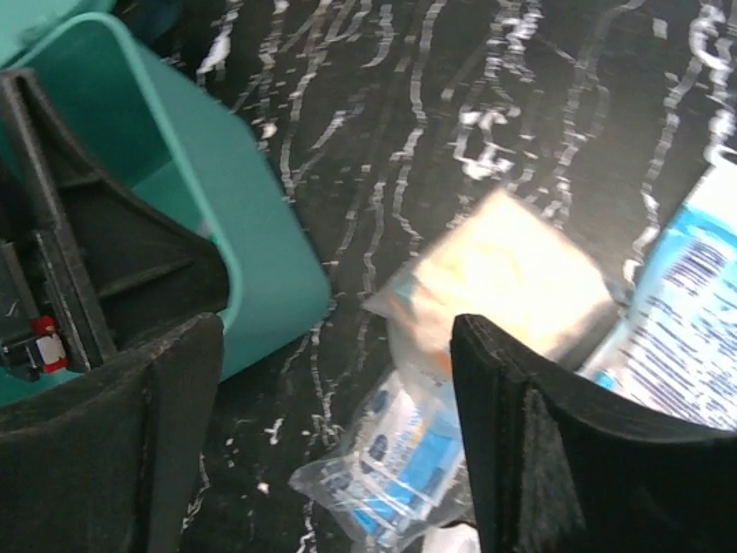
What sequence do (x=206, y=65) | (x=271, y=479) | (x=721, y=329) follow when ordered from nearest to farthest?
(x=721, y=329) → (x=271, y=479) → (x=206, y=65)

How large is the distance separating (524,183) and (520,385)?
0.22 metres

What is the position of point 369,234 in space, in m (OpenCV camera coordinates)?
(0.000, -0.025, 0.316)

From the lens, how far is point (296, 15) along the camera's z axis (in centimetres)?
33.8

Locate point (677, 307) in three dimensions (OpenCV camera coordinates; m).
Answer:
(0.146, 0.015, 0.254)

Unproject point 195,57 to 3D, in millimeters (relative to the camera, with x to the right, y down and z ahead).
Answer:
(-115, -147, 355)

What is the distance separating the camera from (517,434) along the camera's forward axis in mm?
91

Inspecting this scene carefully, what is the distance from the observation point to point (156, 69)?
0.24 m

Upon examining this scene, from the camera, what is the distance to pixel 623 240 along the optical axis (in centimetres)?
27.9

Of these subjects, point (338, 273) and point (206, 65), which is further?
point (206, 65)

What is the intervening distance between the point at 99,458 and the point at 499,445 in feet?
0.22

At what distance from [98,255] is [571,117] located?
9.52 inches

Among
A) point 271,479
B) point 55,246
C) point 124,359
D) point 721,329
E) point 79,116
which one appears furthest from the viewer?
point 271,479

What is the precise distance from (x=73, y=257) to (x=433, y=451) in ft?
0.65

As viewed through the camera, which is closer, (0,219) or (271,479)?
(0,219)

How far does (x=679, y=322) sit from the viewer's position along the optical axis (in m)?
0.25

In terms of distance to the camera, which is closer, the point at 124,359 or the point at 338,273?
the point at 124,359

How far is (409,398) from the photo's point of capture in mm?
289

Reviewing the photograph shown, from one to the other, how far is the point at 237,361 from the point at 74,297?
92 millimetres

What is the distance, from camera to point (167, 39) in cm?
36.2

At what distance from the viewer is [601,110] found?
28.6 cm

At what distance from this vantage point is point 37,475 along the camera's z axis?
0.06 meters

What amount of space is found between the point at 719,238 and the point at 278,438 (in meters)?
0.26
